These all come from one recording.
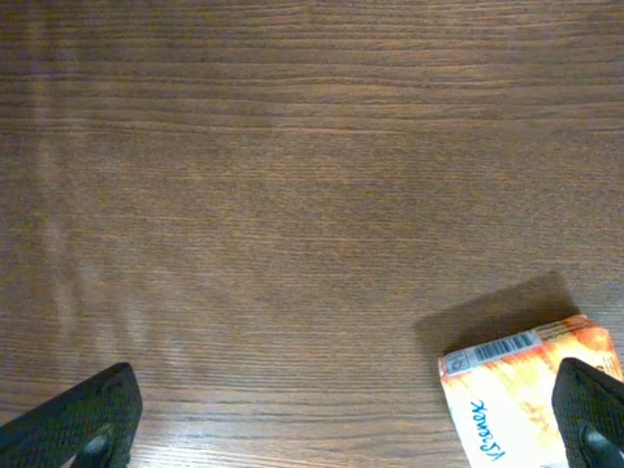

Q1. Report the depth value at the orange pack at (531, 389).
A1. 17.7 cm

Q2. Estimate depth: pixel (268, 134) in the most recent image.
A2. 21.7 cm

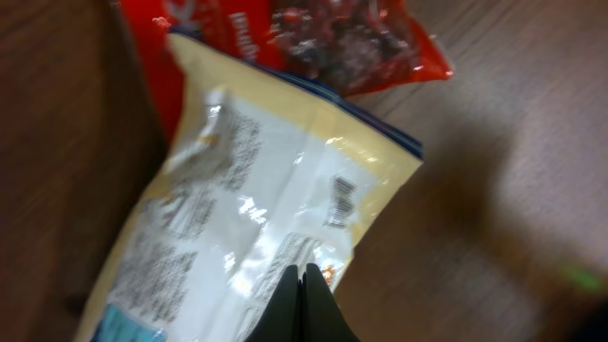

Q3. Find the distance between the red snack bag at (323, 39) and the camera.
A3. 14.3 cm

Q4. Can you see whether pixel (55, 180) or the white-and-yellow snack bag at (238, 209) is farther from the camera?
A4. pixel (55, 180)

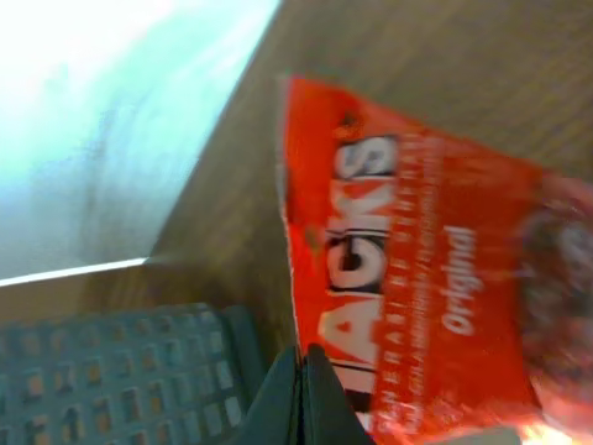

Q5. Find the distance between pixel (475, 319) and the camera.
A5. 10.1 cm

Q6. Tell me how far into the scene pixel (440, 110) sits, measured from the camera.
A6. 22.9 cm

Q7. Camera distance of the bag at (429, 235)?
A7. 10.6 cm

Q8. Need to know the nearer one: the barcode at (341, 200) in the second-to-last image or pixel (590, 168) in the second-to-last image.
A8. the barcode at (341, 200) in the second-to-last image

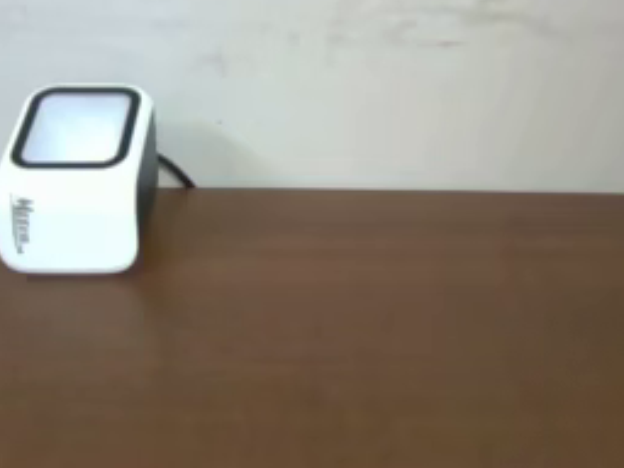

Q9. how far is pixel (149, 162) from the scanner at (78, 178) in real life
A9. 6.2 cm

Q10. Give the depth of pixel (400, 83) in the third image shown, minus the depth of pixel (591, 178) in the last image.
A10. -36.7 cm

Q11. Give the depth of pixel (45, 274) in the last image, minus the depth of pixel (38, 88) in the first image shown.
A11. 26.6 cm

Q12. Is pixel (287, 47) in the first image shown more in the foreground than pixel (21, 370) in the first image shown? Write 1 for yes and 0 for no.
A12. 1

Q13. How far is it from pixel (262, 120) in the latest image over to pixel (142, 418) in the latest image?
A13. 29.1 cm

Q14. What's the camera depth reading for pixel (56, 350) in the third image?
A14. 34.3 cm

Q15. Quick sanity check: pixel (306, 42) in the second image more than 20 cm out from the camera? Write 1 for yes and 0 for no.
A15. 0

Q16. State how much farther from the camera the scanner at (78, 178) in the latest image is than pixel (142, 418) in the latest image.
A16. 10.7 cm

